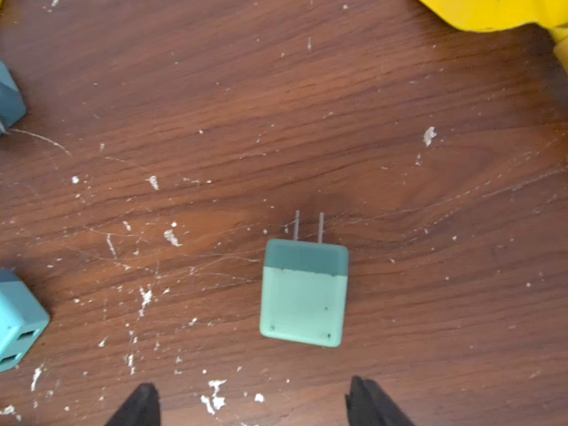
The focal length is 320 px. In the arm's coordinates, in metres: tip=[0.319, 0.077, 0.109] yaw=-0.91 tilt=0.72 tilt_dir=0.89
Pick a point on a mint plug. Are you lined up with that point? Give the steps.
Mint plug: pixel (304, 294)
Spot straight below the gripper: (278, 353)
Error right in the image ≈ 0.017 m
Error up in the image ≈ 0.030 m
Image right, in the arm's axes = (cos(yaw), sin(yaw)) = (cos(-0.91), sin(-0.91)) = (0.614, -0.790)
Image up, in the arm's axes = (-sin(yaw), cos(yaw)) = (0.790, 0.614)
Move = error right × image right + error up × image up = 0.017 × (0.614, -0.790) + 0.030 × (0.790, 0.614) = (0.034, 0.005) m
New position = tip + move = (0.319, 0.077) + (0.034, 0.005) = (0.353, 0.082) m
Length of the move = √(0.034² + 0.005²) = 0.034 m
Lined up (within 0.02 m)? 0.034 ≥ 0.02, so no
